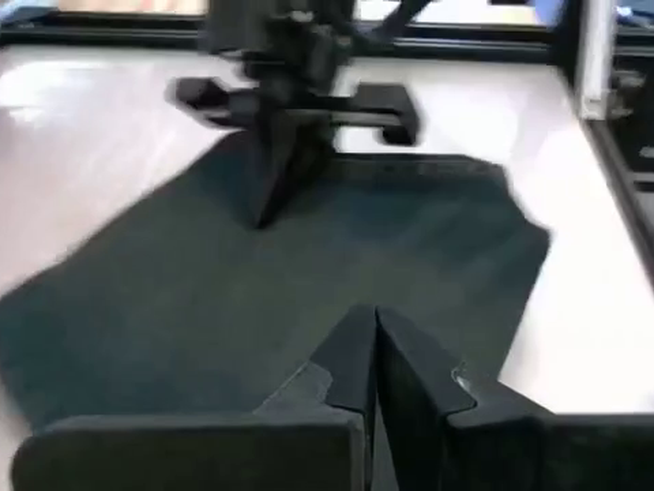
Of the surface at (132, 27) and the surface at (335, 158), which one is farther from the camera?
=> surface at (132, 27)
Of the surface at (401, 278) and the surface at (75, 147), which one is farther from the camera?
=> surface at (75, 147)
Of the surface at (66, 213) and the surface at (34, 26), which one is farther from the camera?
=> surface at (34, 26)
Work out how far the surface at (23, 418) is from the camera's viewpoint. (in centimeters)
=> 25.6
